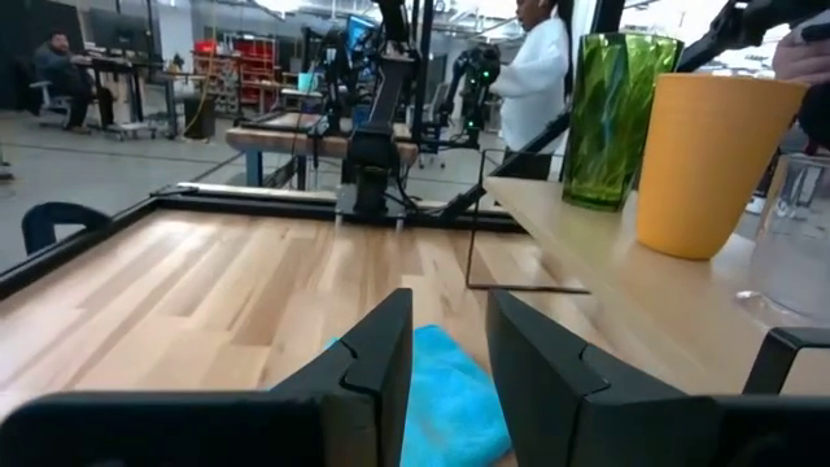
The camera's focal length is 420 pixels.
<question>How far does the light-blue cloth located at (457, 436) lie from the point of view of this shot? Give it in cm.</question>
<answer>That's 29.7 cm.</answer>
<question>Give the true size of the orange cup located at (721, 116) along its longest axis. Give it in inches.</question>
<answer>Somewhere around 4.9 in.</answer>
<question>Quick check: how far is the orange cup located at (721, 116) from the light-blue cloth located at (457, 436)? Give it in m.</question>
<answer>Close to 0.274 m.</answer>
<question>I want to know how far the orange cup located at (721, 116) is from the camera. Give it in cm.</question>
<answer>Around 26.0 cm.</answer>
